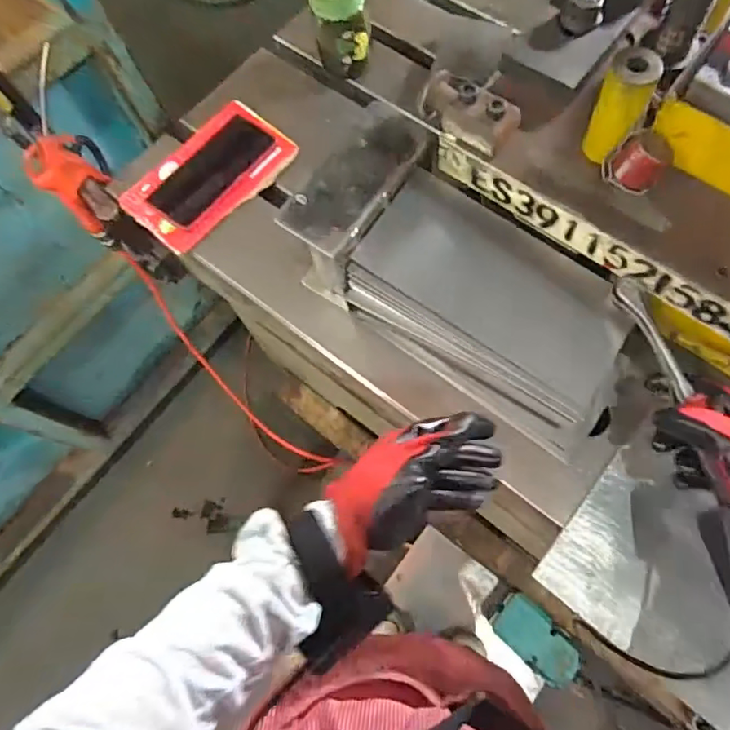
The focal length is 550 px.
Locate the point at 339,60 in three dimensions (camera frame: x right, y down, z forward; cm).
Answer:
(-3.0, -38.8, 69.7)

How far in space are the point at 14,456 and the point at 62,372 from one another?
225mm

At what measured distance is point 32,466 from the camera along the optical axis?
139.4cm

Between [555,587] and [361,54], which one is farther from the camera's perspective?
[361,54]

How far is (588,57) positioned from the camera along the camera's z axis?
50.9 cm

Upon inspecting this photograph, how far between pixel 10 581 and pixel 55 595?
0.363ft

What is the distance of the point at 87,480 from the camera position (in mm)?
1574

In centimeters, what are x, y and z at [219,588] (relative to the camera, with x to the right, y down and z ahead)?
(-9.0, 14.1, 36.9)

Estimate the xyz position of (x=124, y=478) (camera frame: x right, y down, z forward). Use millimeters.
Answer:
(-654, 310, 1611)

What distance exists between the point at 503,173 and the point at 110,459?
1423 millimetres

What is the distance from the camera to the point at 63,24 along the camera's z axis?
80.1 centimetres

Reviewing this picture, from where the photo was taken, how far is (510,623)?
1.171 metres

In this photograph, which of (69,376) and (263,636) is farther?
(69,376)

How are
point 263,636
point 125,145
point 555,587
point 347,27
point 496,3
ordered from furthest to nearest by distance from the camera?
point 125,145 > point 496,3 > point 347,27 > point 555,587 > point 263,636

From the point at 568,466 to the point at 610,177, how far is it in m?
0.278

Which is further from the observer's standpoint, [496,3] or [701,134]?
[496,3]

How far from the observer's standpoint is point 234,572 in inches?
14.70

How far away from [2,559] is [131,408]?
1.554 feet

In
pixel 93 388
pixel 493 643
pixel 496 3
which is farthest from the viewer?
pixel 93 388

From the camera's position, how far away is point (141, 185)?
2.302ft

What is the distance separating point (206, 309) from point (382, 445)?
1.324m

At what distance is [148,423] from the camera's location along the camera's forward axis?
1.605m

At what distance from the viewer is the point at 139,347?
4.657ft
